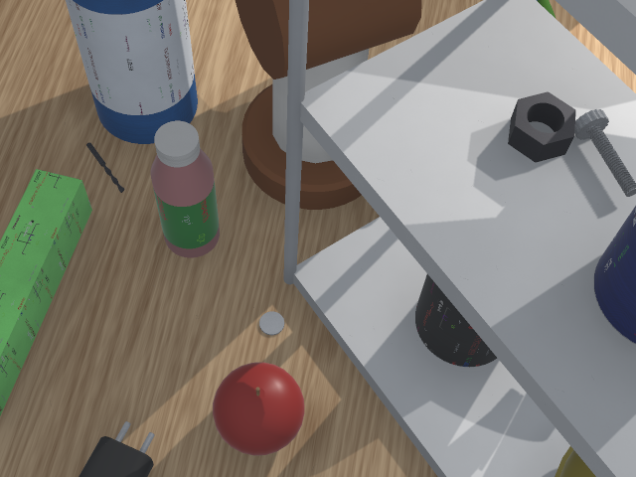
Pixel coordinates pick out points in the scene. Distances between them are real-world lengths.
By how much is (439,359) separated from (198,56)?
360 millimetres

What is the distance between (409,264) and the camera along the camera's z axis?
2.259 ft

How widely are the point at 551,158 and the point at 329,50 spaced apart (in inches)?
6.68

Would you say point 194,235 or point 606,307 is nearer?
point 606,307

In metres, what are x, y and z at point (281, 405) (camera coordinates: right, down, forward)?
(-0.024, 0.112, 0.588)

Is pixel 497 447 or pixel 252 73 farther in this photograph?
pixel 252 73

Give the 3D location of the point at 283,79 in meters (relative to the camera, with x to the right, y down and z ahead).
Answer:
(-0.025, -0.115, 0.639)

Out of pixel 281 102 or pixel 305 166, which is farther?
pixel 305 166

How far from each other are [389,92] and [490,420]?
260 mm

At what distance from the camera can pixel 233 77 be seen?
31.32 inches

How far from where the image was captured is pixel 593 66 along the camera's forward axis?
0.521 meters

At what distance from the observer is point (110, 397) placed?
25.30 inches

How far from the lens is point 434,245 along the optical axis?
1.494ft

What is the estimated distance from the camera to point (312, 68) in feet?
2.008

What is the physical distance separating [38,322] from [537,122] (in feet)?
1.288

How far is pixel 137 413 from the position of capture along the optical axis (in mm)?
637

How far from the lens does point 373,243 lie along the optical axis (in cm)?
69.6

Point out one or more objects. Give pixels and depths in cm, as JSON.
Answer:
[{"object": "bolt", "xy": [595, 132], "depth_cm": 48.0}, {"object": "nut", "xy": [548, 115], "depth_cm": 49.1}, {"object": "coin", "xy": [271, 323], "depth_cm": 67.5}]
